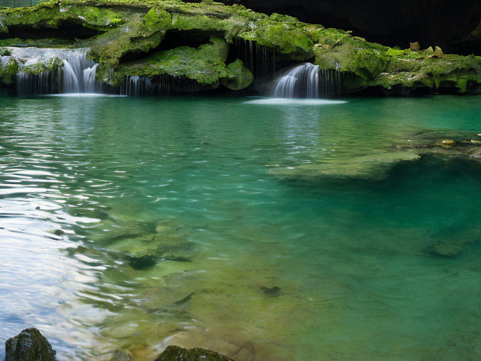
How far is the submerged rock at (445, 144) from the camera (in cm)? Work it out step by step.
Edges: (436, 144), (455, 144)
Physical span: about 32.3 cm
Span in the image = 455 - 436 = 19 px
Focal length: about 450 px
Distance = focal length * physical span / span in the image = 450 * 32.3 / 19 = 765.0 cm
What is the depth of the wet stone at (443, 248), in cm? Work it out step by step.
Edges: (424, 249), (462, 249)
Physical span: about 30.6 cm
Span in the image = 462 - 424 = 38 px
Distance = focal length * physical span / span in the image = 450 * 30.6 / 38 = 362.4 cm
